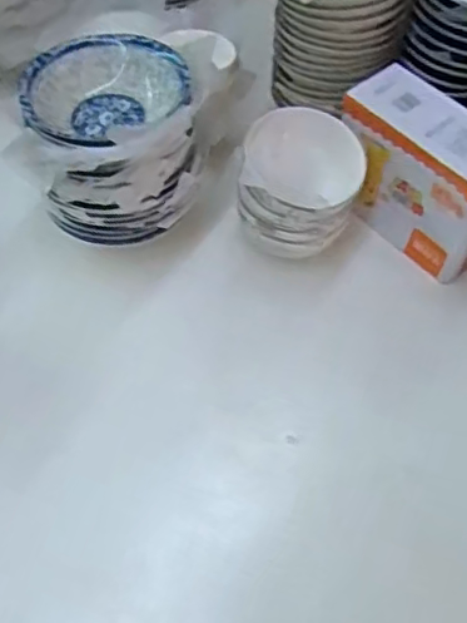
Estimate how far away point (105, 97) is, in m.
0.840
